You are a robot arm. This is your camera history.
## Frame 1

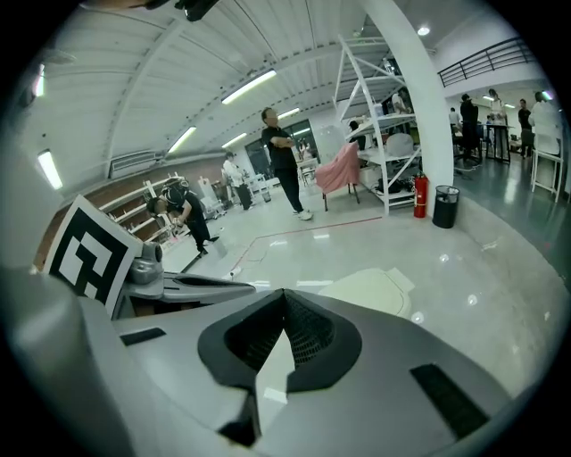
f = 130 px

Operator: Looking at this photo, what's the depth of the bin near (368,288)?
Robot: 0.4 m.
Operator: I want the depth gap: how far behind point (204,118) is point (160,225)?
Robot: 0.7 m.
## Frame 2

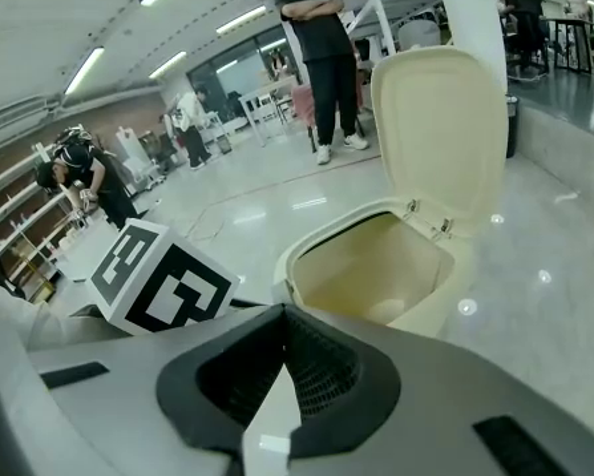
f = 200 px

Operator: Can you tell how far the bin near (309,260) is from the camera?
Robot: 0.4 m.
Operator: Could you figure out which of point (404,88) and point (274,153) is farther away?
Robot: Point (274,153).
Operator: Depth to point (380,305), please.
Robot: 0.6 m.
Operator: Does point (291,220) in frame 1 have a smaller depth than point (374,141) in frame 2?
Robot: No.
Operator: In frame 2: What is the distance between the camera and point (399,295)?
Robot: 0.5 m.
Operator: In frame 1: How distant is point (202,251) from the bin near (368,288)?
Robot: 2.3 m.
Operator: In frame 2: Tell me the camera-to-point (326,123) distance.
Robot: 1.3 m.
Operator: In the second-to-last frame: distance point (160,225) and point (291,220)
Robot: 3.9 m.
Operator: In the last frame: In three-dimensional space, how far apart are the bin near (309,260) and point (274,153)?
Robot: 2.1 m.
